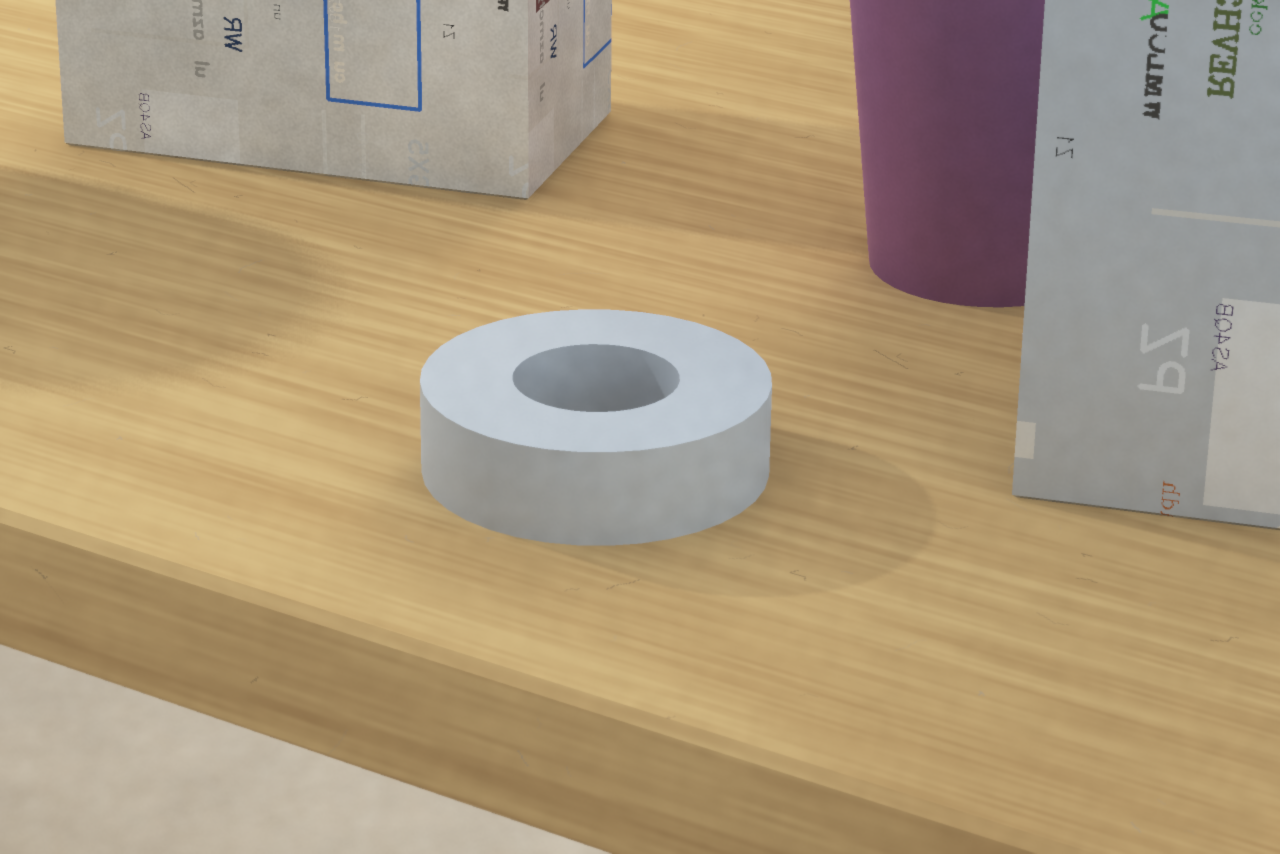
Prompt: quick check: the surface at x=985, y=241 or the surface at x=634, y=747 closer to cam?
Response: surface at x=634, y=747

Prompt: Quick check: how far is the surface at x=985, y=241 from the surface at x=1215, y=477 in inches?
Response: 4.3

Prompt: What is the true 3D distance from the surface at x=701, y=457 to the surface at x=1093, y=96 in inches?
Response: 3.8

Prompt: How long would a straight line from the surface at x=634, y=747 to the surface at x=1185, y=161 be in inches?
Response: 5.8

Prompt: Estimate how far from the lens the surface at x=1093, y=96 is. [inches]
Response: 23.0

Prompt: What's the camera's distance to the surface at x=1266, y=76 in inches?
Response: 22.6

